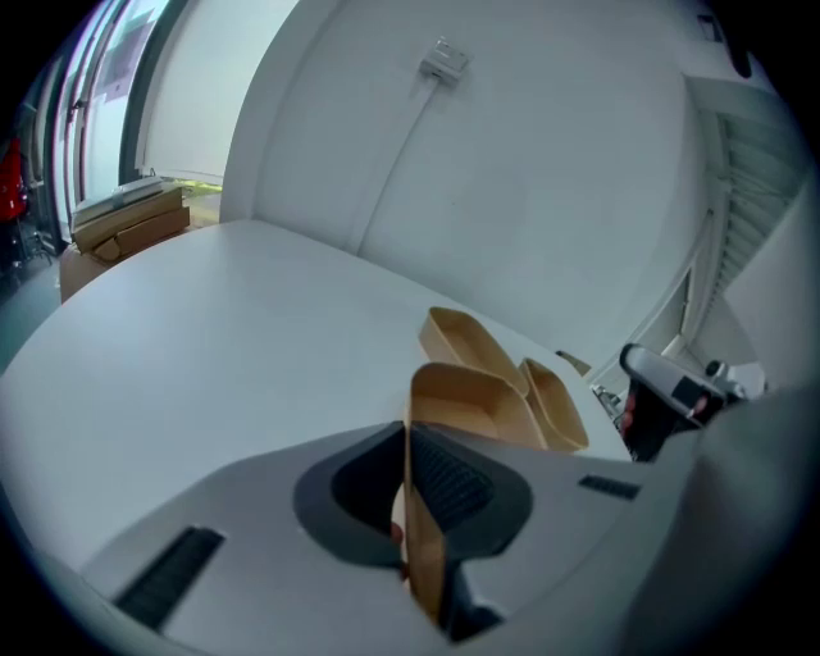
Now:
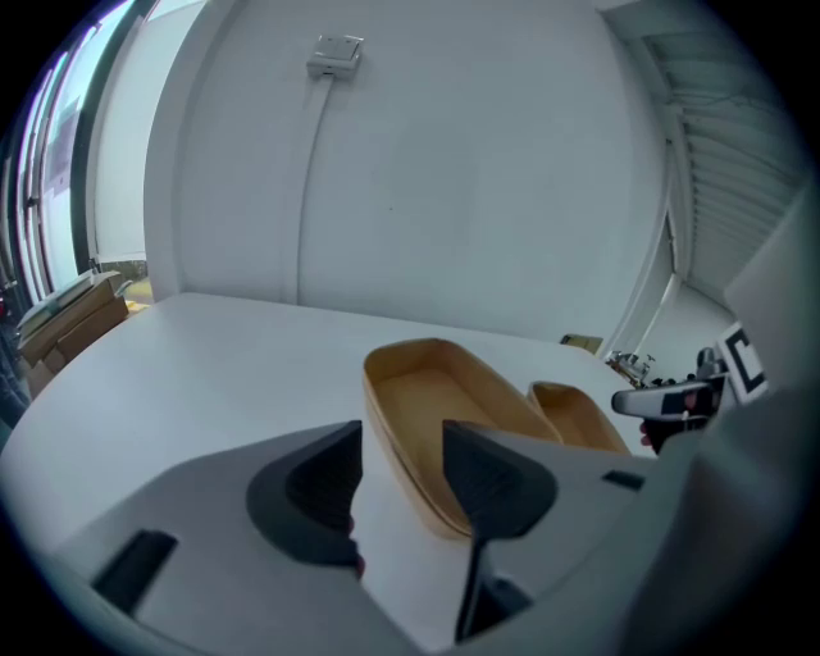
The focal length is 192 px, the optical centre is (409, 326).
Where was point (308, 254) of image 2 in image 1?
[381, 217]
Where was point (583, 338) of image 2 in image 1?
[574, 359]
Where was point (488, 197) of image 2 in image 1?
[534, 216]
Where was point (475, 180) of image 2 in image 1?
[528, 199]
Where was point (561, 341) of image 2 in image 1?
[556, 352]
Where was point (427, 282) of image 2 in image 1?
[465, 268]
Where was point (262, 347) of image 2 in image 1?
[339, 280]
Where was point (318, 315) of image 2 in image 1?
[378, 269]
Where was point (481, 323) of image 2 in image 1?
[495, 315]
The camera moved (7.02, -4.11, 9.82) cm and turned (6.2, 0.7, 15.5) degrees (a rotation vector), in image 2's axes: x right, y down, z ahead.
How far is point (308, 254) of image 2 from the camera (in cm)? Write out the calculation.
In image 1: (381, 217)
Lens distortion: too large to triangulate
Depth by eye ≈ 35.1 cm
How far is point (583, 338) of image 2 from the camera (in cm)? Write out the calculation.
In image 1: (574, 359)
Lens distortion: too large to triangulate
Depth by eye ≈ 85.0 cm
